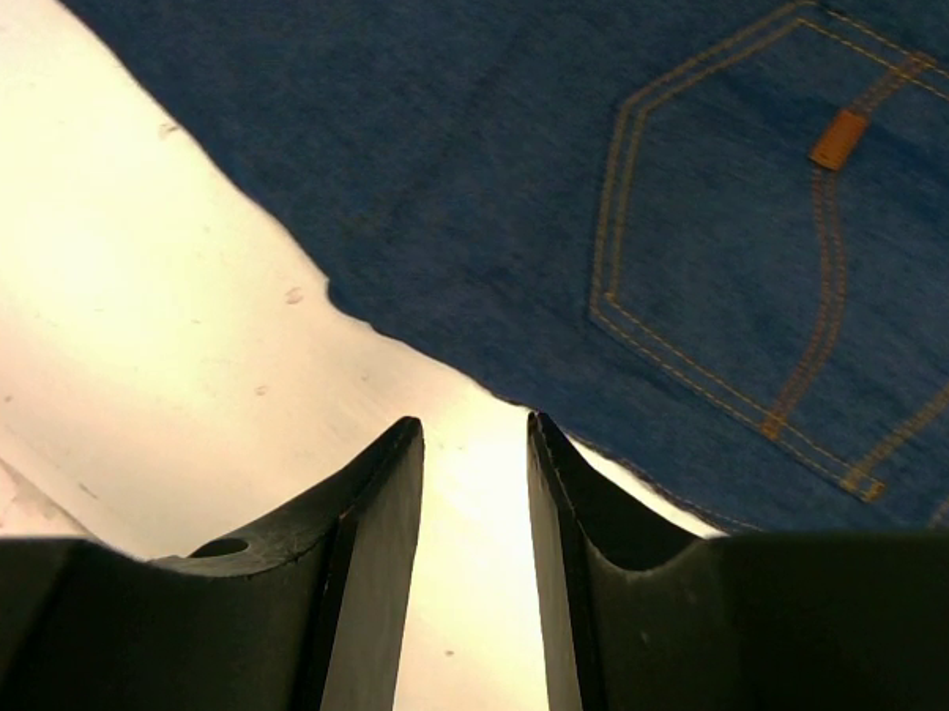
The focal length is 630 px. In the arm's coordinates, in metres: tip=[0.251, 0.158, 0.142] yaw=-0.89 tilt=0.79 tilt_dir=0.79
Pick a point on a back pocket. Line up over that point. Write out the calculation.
Back pocket: at (796, 241)
Spot straight below the gripper: (511, 375)
Error right in the picture ~ 0.099 m
Error up in the picture ~ 0.048 m
Picture right, in the arm's axes = (cos(yaw), sin(yaw)) = (cos(-0.89), sin(-0.89)) = (0.629, -0.777)
Picture up, in the arm's axes = (-sin(yaw), cos(yaw)) = (0.777, 0.629)
Move = error right * picture right + error up * picture up = 0.099 * (0.629, -0.777) + 0.048 * (0.777, 0.629) = (0.100, -0.047) m
New position = tip + move = (0.251, 0.158) + (0.100, -0.047) = (0.351, 0.111) m
Distance to move = sqrt(0.100**2 + (-0.047)**2) = 0.110 m
Lined up before moving (within 0.02 m)? 0.110 >= 0.02, so no
